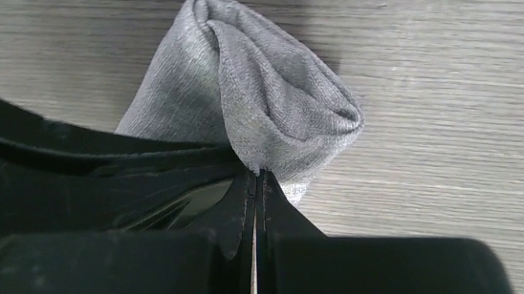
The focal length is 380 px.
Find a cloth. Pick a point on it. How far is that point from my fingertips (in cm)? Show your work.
Where the fingertips would meet: at (257, 179), depth ≈ 14.9 cm
Cloth: at (229, 77), depth ≈ 12.2 cm
Ahead = object depth - fingertip depth = 12.2 - 14.9 = -2.7 cm
Right of the fingertips ≈ -0.8 cm
Down from the fingertips ≈ -3.6 cm
Distance = sqrt(ahead^2 + right^2 + down^2) = sqrt((-2.7)^2 + (-0.8)^2 + (-3.6)^2) = 4.6 cm
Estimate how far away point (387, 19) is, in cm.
13.6
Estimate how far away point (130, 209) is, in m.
0.099
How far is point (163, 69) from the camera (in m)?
0.133
